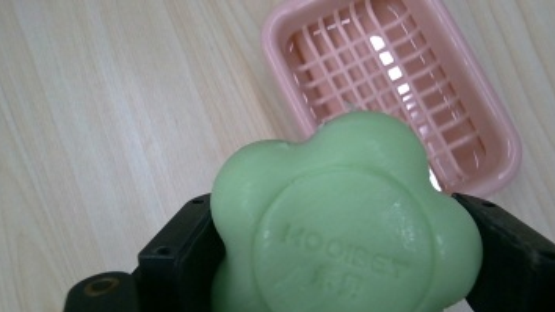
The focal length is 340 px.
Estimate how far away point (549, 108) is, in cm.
18.1
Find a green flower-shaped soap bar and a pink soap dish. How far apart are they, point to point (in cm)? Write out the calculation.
Green flower-shaped soap bar: at (353, 246), depth: about 6.7 cm
Pink soap dish: at (373, 55), depth: about 17.4 cm
Offset across the image: about 8.3 cm
Depth offset = 17.4 - 6.7 = 10.7 cm
Distance = sqrt(offset across the image^2 + depth offset^2) = sqrt(8.3^2 + 10.7^2) = 13.5 cm
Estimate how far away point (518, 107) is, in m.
0.182
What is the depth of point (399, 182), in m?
0.068
